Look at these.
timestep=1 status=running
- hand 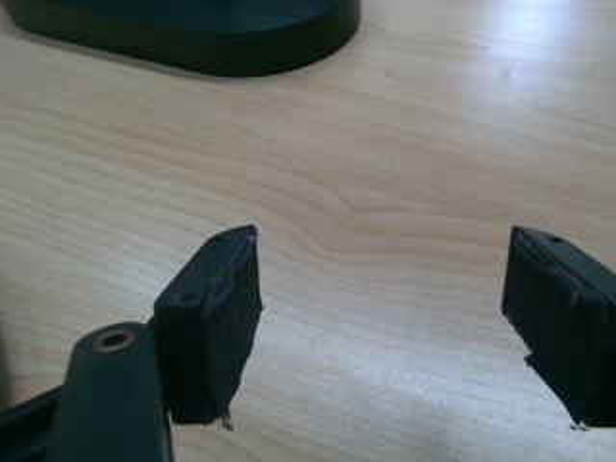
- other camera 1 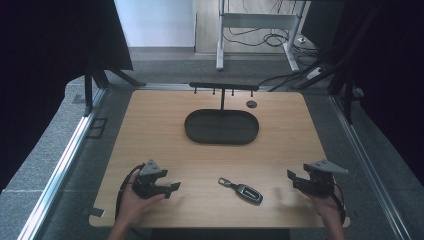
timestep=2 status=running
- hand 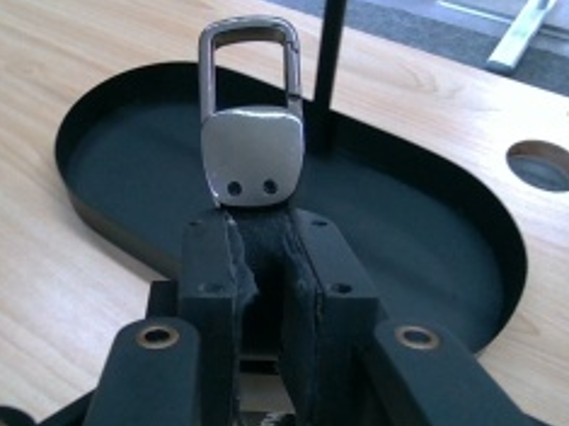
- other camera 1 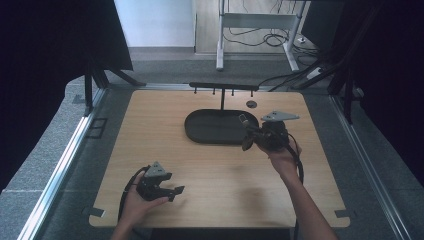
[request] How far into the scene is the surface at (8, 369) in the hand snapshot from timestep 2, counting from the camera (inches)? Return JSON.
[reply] {"result_in": 10.2}
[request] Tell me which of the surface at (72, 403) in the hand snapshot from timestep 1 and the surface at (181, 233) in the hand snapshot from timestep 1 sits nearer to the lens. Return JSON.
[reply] {"result": "surface at (72, 403) in the hand snapshot from timestep 1"}
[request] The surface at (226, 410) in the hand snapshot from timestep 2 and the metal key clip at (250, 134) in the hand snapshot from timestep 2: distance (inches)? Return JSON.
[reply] {"result_in": 2.3}
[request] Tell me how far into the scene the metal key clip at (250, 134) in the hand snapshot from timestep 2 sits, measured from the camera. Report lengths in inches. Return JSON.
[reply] {"result_in": 4.4}
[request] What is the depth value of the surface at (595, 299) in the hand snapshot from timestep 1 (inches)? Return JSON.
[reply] {"result_in": 2.6}
